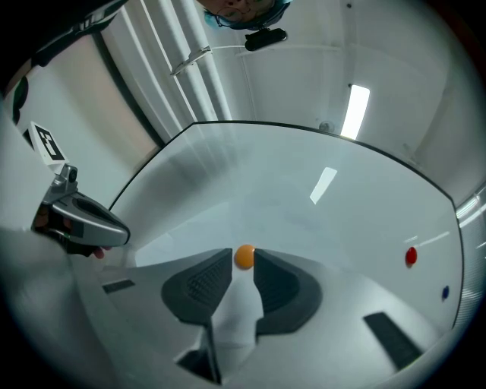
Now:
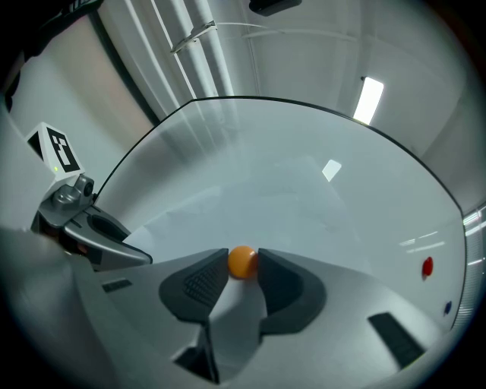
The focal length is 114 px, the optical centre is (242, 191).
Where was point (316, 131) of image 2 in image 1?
[302, 152]
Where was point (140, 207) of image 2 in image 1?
[155, 223]
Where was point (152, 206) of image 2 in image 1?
[167, 222]
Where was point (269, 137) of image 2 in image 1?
[263, 160]
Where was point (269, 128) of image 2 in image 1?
[263, 153]
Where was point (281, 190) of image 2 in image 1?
[273, 205]
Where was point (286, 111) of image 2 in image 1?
[277, 134]
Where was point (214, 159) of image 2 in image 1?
[219, 182]
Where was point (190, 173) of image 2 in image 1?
[200, 194]
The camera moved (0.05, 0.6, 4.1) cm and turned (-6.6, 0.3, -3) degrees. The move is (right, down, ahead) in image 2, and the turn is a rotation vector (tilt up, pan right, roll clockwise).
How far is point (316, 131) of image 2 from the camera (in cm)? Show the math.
Match in image 1: (302, 152)
Lens distortion: too large to triangulate
Depth by eye ≈ 17.5 cm
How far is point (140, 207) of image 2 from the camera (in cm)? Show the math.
Match in image 1: (155, 223)
Lens distortion: too large to triangulate
Depth by eye ≈ 16.6 cm
